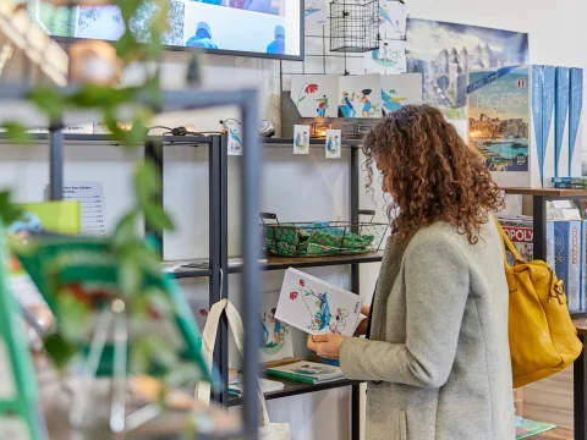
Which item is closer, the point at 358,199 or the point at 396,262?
the point at 396,262

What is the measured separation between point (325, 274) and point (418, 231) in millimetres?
1286

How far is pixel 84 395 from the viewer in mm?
689

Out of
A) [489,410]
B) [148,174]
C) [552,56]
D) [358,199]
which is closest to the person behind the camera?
[148,174]

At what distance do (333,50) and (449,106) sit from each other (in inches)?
26.7

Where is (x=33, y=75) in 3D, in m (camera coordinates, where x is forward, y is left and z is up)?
(0.88, 0.25, 0.14)

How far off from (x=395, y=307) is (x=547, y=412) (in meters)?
1.78

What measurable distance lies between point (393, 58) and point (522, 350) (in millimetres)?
1410

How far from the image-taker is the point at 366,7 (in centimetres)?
338

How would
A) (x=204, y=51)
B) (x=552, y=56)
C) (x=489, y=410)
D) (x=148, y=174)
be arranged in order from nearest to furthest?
(x=148, y=174)
(x=489, y=410)
(x=204, y=51)
(x=552, y=56)

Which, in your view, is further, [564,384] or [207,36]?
[564,384]

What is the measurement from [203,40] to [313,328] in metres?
1.00

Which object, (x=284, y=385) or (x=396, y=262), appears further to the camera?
(x=284, y=385)

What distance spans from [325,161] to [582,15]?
5.58 ft

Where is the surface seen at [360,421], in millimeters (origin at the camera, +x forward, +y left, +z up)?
(3521, -255, -768)

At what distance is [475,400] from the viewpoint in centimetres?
221

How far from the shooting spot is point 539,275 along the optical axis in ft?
8.81

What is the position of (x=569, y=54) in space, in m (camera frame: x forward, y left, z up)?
(4.27, -1.28, 0.77)

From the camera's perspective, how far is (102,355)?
748 millimetres

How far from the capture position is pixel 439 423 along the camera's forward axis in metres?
2.21

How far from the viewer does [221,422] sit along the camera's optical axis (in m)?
0.69

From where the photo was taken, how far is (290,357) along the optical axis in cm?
338

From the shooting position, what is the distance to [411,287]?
215cm
